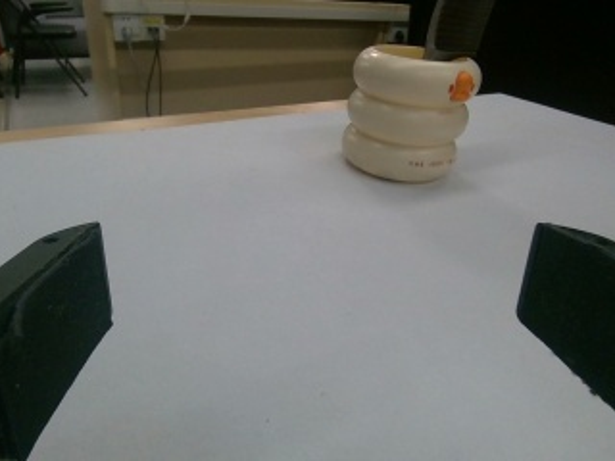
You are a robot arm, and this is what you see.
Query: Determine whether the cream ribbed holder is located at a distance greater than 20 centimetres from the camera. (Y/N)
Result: Y
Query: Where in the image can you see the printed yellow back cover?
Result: I can't tell, because I don't see any printed yellow back cover.
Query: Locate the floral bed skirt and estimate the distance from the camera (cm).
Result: This image doesn't seem to have a floral bed skirt in it.
